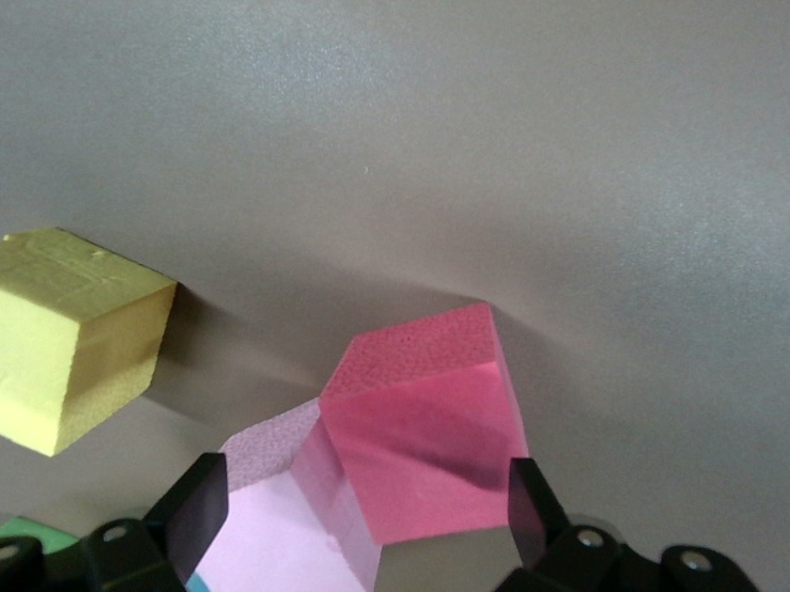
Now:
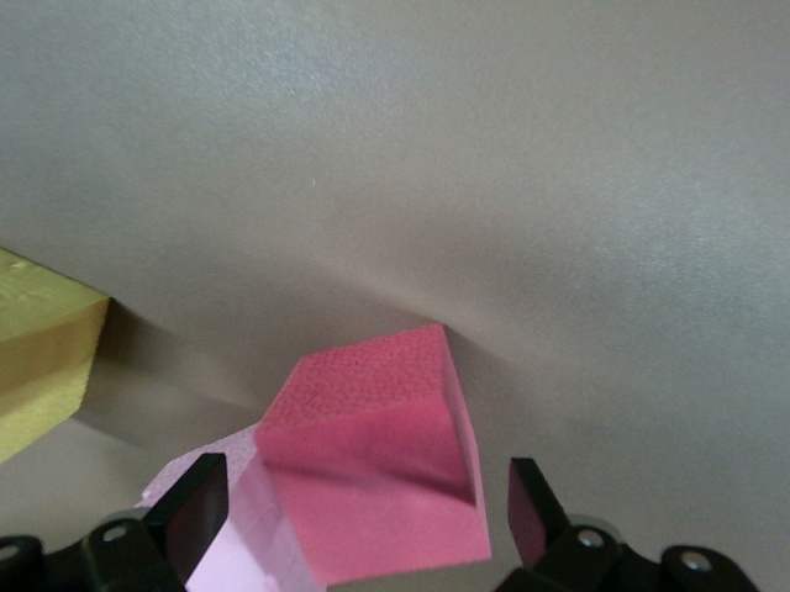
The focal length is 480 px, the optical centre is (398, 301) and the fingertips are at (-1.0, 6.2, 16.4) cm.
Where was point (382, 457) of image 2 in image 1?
[438, 421]
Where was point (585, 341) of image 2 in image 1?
[628, 318]
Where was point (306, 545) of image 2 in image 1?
[365, 506]
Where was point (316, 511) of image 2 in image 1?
[376, 473]
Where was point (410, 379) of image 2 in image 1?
[463, 350]
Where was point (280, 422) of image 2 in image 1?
[342, 390]
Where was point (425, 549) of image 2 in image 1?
[477, 511]
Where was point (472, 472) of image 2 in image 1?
[520, 440]
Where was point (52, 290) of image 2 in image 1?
[128, 275]
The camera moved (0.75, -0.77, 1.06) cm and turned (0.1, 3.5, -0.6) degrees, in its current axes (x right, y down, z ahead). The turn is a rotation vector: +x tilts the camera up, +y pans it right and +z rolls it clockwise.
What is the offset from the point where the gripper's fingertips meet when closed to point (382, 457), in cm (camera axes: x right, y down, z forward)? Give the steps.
In image 1: (438, 421)
Lens distortion: small
Without the rotation = (438, 421) rotated by (-0.1, -3.5, 0.6) degrees = (407, 422)
Shift in y = 422 - 457 = -35 px
Pixels from centre = 422 - 301 = 121 px
Depth = (focal length · move down - pixels from centre · move ahead) / shift = (480 · (-0.77) - 121 · 1.06) / (-35) = (-369.6 - 128.26) / (-35) = -497.86 / (-35) = 14.2 cm
Right of the camera = (x - centre x) · depth / focal length = (382 - 398) · 14.2 / 480 = -0.5 cm
Down from the camera = (y - centre y) · depth / focal length = (457 - 301) · 14.2 / 480 = 4.6 cm
Offset = (right, down, depth) - fingertips = (-0.5, 4.6, 14.2) - (-1.0, 6.2, 16.4) = (0.5, -1.6, -2.2) cm
Would closing now pinch that exact spot? maybe
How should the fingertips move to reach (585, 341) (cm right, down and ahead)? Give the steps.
In image 1: (628, 318)
Lens distortion: small
Without the rotation = (628, 318) rotated by (-0.1, -3.5, 0.6) degrees = (593, 321)
Shift in y = 321 - 341 = -20 px
Pixels from centre = 321 - 301 = 20 px
Depth = (focal length · move down - pixels from centre · move ahead) / shift = (480 · (-0.77) - 20 · 1.06) / (-20) = (-369.6 - 21.2) / (-20) = -390.8 / (-20) = 19.5 cm
Right of the camera = (x - centre x) · depth / focal length = (585 - 398) · 19.5 / 480 = 7.6 cm
Down from the camera = (y - centre y) · depth / focal length = (341 - 301) · 19.5 / 480 = 1.6 cm
Offset = (right, down, depth) - fingertips = (7.6, 1.6, 19.5) - (-1.0, 6.2, 16.4) = (8.6, -4.6, 3.1) cm
Would closing now pinch that exact spot? no
